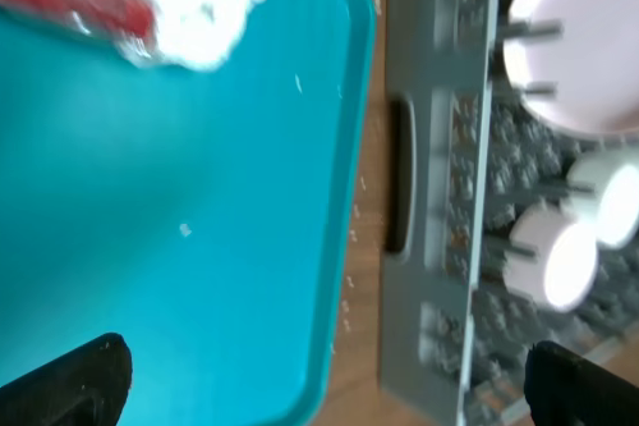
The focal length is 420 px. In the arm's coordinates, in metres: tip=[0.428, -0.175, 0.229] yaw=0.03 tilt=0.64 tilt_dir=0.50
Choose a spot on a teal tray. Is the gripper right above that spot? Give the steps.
Teal tray: pixel (137, 191)
Going straight down, the gripper lands at: (141, 207)
Error right in the picture: about -0.002 m
Error up in the picture: about 0.011 m
Picture right, in the arm's axes = (cos(yaw), sin(yaw)) = (cos(0.03), sin(0.03)) = (1.000, 0.030)
Picture up, in the arm's axes = (-sin(yaw), cos(yaw)) = (-0.030, 1.000)
Move = error right * picture right + error up * picture up = -0.002 * (1.000, 0.030) + 0.011 * (-0.030, 1.000) = (-0.002, 0.011) m
New position = tip + move = (0.428, -0.175) + (-0.002, 0.011) = (0.426, -0.164) m
Distance to move = sqrt((-0.002)^2 + 0.011^2) = 0.011 m
Lined up (within 0.02 m)? 0.011 < 0.02, so yes
